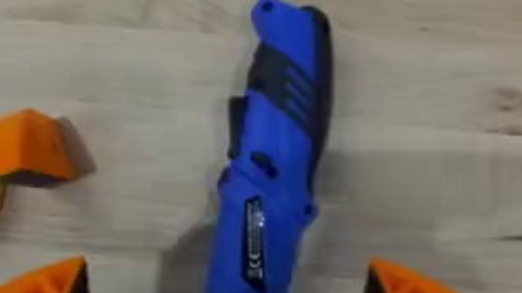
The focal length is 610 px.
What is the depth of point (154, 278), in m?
0.37
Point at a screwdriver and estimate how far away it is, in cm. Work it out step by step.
Position in the image: (261, 198)
Edge pixels: (217, 195), (315, 209)
Size in the image = √((315 - 217)² + (209 - 195)²) = 99 px
Actual size ≈ 5.4 cm
Distance = focal length × actual size / size in the image = 610 × 5.4 / 99 = 33.3 cm
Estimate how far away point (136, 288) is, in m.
0.37
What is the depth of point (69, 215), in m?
0.38
